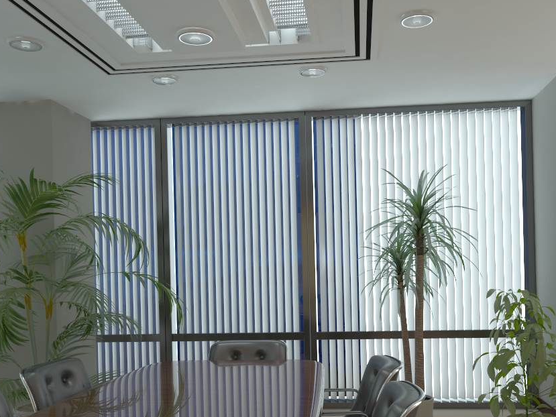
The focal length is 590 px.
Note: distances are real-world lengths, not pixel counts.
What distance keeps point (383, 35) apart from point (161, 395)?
2783 mm

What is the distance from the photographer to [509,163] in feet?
19.3

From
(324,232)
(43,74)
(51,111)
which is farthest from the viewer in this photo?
(324,232)

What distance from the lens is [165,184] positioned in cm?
628

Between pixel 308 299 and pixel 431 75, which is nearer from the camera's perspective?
pixel 431 75

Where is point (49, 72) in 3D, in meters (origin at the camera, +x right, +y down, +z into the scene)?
(-1.79, -1.06, 4.87)

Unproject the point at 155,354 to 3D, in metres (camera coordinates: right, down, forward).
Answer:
(-1.31, 1.57, 6.29)

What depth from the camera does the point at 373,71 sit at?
4.94 metres

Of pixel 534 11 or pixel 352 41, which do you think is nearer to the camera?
pixel 534 11

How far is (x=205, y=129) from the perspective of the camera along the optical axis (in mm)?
6401

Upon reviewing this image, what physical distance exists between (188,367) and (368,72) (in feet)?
9.06

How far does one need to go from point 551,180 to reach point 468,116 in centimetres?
118

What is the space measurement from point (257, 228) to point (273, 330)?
1.08m

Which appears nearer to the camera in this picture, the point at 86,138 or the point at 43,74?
the point at 43,74

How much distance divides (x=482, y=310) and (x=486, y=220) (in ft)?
2.99

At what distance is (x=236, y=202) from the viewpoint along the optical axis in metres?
6.32

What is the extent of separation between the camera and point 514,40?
14.1ft

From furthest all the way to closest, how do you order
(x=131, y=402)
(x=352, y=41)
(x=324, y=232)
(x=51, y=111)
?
1. (x=324, y=232)
2. (x=51, y=111)
3. (x=352, y=41)
4. (x=131, y=402)

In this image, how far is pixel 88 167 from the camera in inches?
247

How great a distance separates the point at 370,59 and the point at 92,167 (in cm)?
343

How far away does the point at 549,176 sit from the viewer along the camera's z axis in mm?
5271

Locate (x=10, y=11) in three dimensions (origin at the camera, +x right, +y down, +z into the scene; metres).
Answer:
(-1.60, -1.18, 3.75)

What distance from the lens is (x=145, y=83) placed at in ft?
17.0
